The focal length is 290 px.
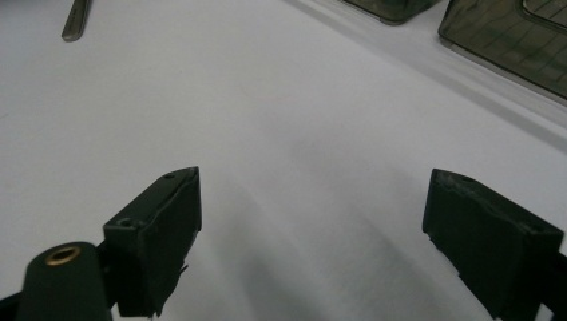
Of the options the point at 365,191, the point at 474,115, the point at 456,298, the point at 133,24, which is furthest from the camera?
the point at 133,24

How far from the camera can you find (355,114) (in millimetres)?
153

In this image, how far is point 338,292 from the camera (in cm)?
10.4

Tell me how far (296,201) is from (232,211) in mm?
28

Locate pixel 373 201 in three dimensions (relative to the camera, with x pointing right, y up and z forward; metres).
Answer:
(0.038, -0.017, 0.123)

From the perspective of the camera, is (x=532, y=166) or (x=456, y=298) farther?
(x=532, y=166)

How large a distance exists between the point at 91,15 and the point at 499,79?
0.983 ft

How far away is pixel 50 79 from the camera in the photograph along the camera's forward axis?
0.632ft

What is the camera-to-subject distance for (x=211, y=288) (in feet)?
0.35

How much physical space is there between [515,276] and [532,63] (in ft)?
0.47

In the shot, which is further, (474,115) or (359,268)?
(474,115)

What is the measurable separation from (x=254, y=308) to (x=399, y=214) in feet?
0.22

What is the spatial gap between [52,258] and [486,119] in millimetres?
175

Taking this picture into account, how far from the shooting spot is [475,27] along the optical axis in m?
0.16

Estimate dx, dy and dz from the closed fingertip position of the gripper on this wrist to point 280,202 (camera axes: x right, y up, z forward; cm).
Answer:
(-1.0, -1.2, 1.4)

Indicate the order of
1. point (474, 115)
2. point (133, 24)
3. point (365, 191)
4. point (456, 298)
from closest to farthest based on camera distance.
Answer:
point (456, 298)
point (365, 191)
point (474, 115)
point (133, 24)

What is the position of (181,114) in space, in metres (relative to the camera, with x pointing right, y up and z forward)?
(-0.057, 0.026, 0.163)

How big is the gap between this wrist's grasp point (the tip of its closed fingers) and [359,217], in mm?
29

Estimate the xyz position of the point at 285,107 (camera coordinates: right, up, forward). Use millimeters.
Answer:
(1, 29, 160)

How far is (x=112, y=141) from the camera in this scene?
0.16 meters

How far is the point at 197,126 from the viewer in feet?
0.52

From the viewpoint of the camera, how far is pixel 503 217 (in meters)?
0.06

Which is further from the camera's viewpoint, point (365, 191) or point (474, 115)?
point (474, 115)

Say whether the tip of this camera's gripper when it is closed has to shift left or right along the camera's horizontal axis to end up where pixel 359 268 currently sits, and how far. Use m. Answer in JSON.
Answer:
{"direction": "right", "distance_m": 0.019}

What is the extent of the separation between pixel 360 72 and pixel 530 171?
9.6cm

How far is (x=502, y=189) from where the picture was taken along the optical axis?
0.400 feet

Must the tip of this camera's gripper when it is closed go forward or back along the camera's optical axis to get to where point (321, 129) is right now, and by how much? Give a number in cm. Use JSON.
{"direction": "forward", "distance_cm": 3.6}
